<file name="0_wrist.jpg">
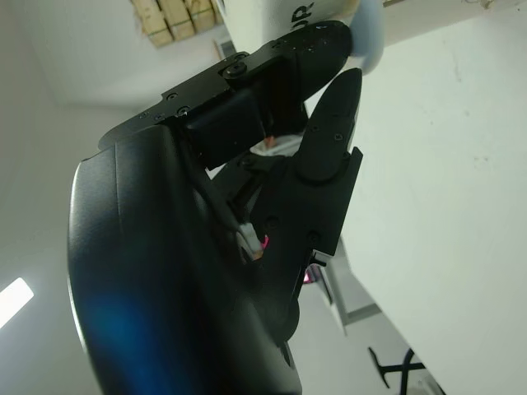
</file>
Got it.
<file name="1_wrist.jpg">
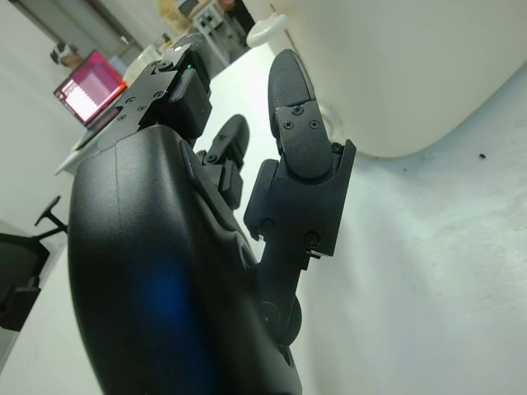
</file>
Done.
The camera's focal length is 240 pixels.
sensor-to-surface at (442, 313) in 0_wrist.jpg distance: 314 millimetres.
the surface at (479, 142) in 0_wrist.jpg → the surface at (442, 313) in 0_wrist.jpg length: 251 millimetres.
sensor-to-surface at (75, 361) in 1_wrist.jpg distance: 252 millimetres.
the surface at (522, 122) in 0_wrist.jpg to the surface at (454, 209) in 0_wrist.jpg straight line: 104 millimetres.
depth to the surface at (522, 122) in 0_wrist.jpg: 144 millimetres.
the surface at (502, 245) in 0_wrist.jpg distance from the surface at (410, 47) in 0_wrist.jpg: 177 millimetres.
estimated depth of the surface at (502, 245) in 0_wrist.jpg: 191 millimetres.
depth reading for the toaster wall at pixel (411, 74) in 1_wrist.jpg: 125 millimetres.
